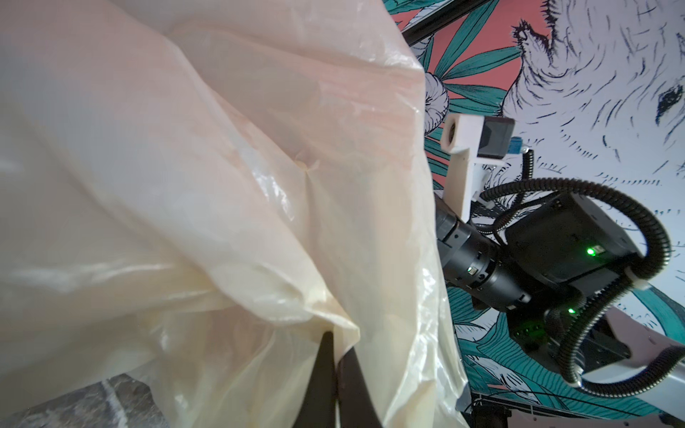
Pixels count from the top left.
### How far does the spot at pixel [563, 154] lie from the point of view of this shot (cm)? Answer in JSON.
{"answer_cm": 52.8}

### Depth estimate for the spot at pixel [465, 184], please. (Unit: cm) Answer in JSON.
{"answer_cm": 18.0}

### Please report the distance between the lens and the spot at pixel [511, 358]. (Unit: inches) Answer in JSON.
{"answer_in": 27.0}

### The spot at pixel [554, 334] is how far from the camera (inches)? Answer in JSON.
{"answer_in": 7.8}

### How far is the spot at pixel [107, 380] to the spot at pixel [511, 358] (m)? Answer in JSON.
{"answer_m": 0.892}

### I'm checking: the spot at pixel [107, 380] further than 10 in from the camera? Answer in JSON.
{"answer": false}

